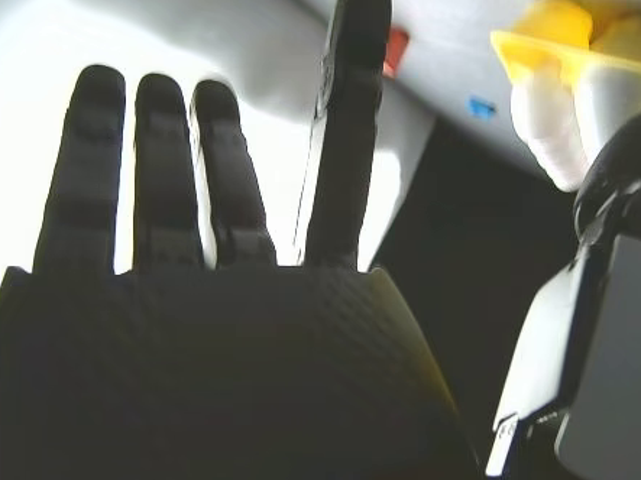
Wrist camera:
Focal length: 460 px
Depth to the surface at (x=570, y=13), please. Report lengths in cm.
roughly 22.4 cm
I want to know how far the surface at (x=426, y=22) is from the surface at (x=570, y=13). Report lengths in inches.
roughly 5.9 in
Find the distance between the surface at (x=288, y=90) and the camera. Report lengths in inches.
roughly 19.8 in
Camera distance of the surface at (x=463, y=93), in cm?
roughly 51.0 cm
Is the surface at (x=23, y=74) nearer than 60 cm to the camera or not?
yes
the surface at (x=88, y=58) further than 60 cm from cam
no
